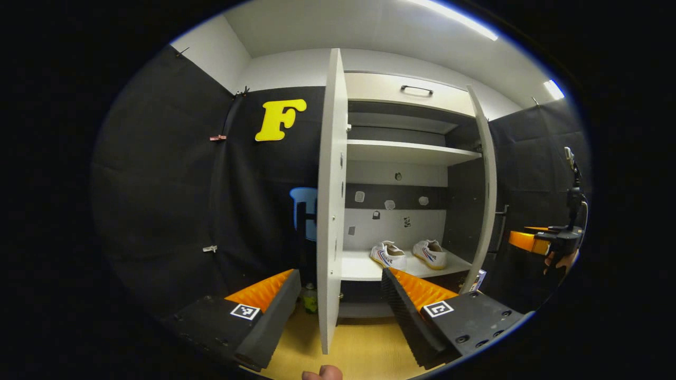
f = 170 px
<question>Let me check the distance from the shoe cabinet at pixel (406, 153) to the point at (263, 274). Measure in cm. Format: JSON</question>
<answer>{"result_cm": 105.3}</answer>
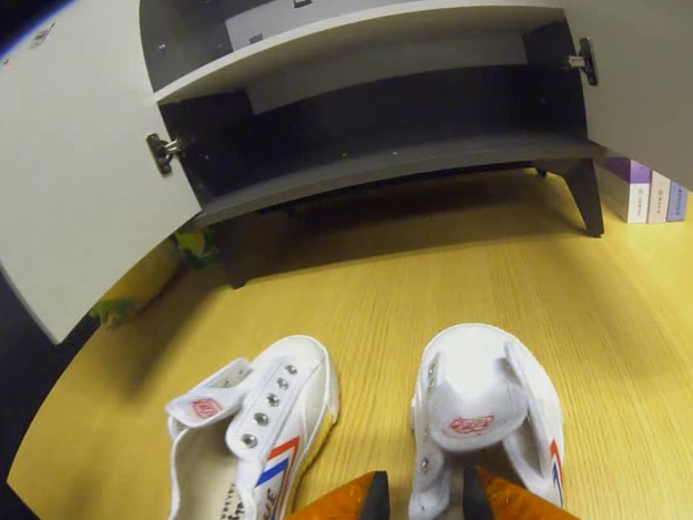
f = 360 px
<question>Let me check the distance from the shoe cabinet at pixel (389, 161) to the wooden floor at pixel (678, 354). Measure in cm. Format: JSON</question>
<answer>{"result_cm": 33.4}</answer>
